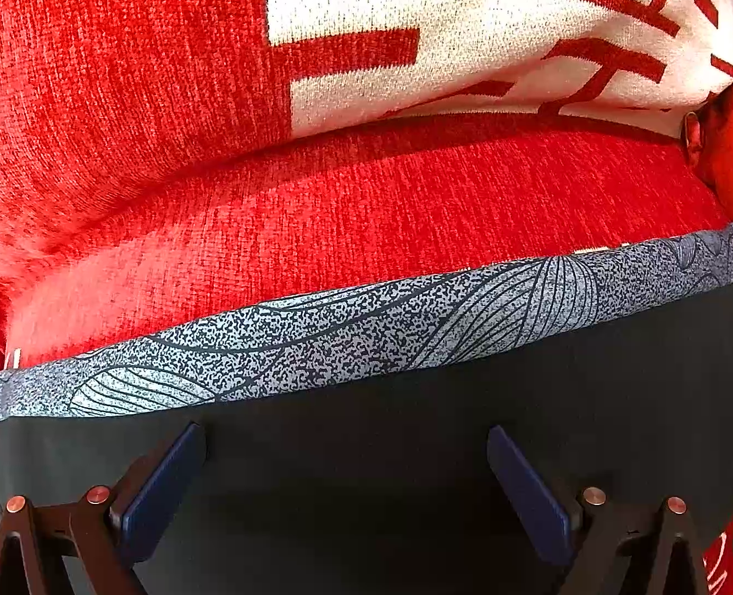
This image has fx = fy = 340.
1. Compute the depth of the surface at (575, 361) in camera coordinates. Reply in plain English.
The depth of the surface at (575, 361) is 0.111 meters.
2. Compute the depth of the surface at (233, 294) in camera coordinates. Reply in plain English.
The depth of the surface at (233, 294) is 0.140 meters.
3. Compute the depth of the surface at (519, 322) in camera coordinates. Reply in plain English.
The depth of the surface at (519, 322) is 0.111 meters.
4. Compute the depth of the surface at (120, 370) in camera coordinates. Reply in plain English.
The depth of the surface at (120, 370) is 0.110 meters.
